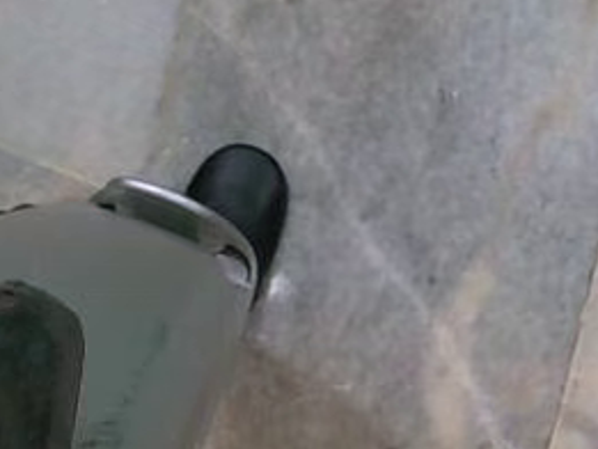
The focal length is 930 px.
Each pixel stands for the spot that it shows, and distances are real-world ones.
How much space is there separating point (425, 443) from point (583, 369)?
121 millimetres

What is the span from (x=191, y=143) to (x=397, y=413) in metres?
0.235

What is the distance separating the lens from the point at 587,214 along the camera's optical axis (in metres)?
0.637

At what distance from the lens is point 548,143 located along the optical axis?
636 mm

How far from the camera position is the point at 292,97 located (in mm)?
636

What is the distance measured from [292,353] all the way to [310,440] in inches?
2.49

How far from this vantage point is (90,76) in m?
0.637

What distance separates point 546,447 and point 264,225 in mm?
252

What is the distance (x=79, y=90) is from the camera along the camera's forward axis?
637mm

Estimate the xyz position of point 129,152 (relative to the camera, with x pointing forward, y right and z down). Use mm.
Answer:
(638, -115, -48)

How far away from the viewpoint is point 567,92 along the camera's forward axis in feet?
2.081

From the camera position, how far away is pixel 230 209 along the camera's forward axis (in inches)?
24.16

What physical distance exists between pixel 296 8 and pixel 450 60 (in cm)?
10.9

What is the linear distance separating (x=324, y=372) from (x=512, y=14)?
27.5 centimetres

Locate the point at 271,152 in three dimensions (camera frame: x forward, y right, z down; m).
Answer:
(0.638, -0.019, -0.048)

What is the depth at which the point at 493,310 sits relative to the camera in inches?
25.24

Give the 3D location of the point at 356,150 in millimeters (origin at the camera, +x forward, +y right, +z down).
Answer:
(637, 39, -50)

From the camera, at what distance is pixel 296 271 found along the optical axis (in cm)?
64.1
